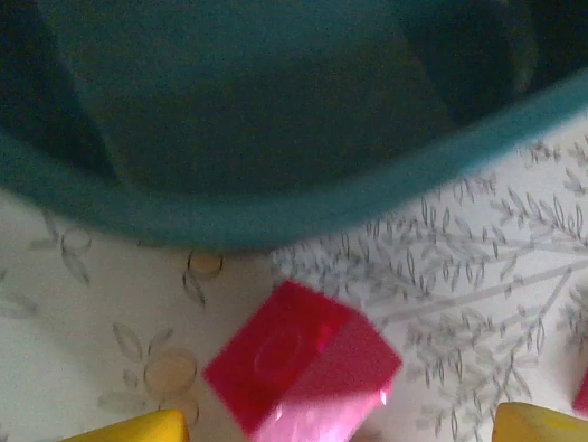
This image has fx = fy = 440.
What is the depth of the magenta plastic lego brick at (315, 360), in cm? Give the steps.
True span ≈ 3.0 cm
Edges: (249, 438), (357, 311)
Span in the image = sqrt((357 - 249)^2 + (438 - 311)^2) = 167 px
Depth = focal length * true span / span in the image = 440 * 3.0 / 167 = 7.9 cm
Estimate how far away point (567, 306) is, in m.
0.13
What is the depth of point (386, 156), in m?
0.13
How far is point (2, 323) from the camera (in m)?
0.10
